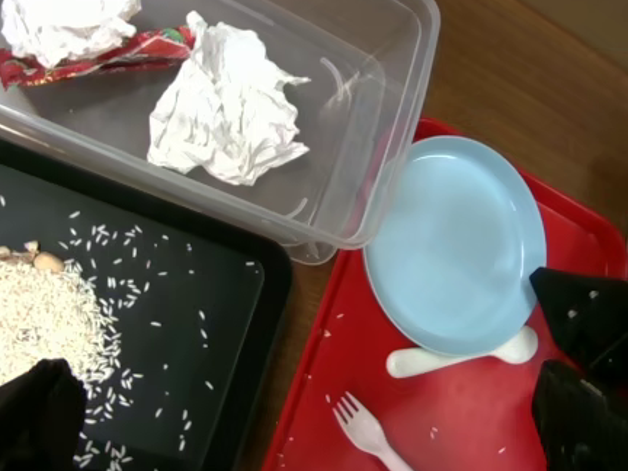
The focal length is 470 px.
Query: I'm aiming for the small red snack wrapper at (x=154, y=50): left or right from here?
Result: Left
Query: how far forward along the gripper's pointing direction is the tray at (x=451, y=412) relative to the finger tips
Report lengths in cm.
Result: 21.1cm
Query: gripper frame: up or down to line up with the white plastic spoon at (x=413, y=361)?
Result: Down
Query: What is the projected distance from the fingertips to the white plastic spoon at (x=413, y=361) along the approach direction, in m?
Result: 0.220m
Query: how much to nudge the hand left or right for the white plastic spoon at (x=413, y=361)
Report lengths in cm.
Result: Right by 8.5cm
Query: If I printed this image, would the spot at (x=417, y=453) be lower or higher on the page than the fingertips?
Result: Lower
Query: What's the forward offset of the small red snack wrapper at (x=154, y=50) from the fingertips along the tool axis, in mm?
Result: 271mm
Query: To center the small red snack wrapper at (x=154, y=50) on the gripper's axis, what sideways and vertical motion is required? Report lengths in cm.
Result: Left by 10.6cm, up by 3.4cm
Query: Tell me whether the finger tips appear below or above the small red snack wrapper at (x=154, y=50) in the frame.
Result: Below
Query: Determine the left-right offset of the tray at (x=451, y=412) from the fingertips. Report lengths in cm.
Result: Right by 12.0cm
